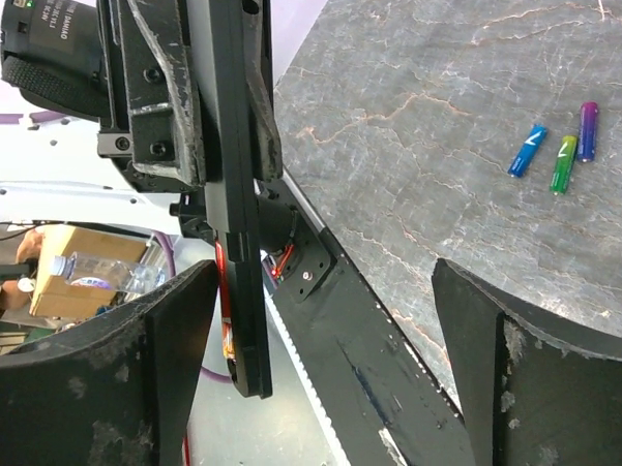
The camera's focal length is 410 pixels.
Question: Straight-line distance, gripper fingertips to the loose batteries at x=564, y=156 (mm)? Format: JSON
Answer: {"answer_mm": 230}

